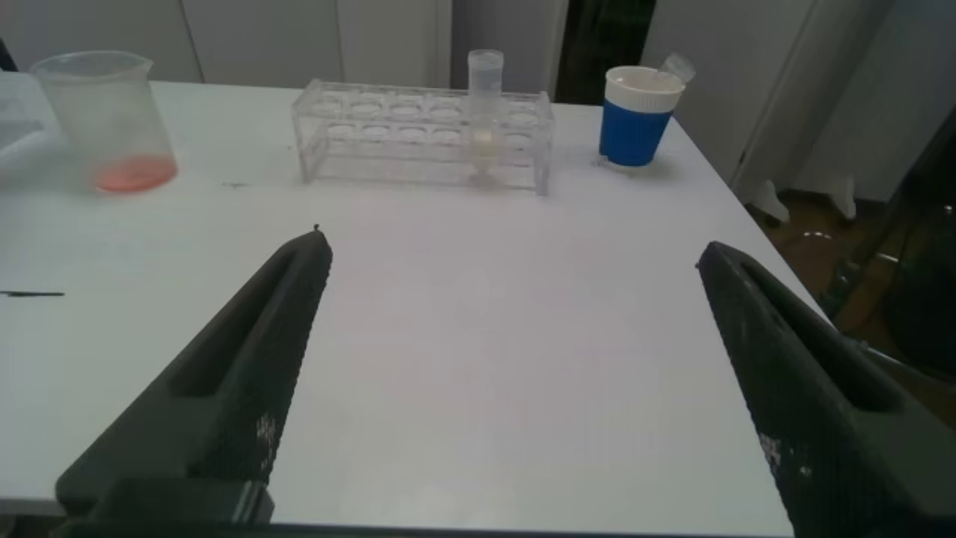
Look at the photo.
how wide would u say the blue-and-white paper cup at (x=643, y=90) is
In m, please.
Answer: 0.063 m
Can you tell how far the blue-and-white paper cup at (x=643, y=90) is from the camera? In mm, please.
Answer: 460 mm
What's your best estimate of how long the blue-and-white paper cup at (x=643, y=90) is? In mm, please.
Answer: 100 mm
